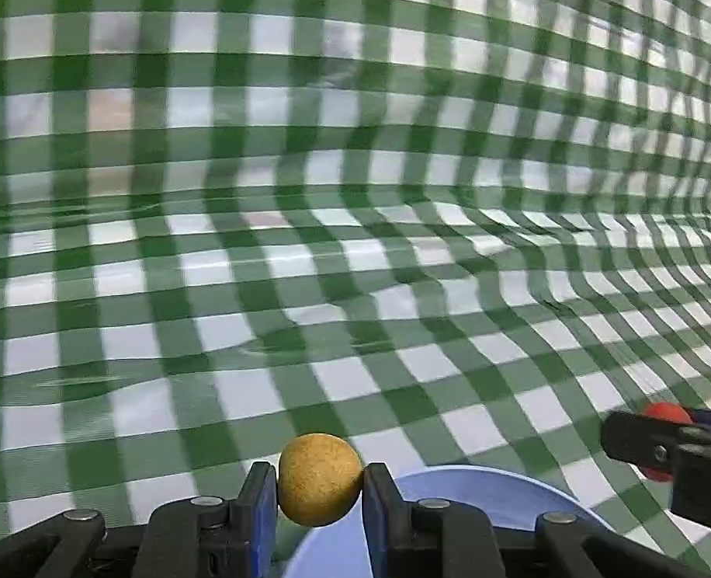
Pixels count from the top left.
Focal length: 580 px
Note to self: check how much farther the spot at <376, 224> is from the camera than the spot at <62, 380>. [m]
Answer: Roughly 0.20 m
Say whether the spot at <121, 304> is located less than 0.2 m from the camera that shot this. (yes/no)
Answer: No
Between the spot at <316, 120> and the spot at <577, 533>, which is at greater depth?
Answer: The spot at <316, 120>
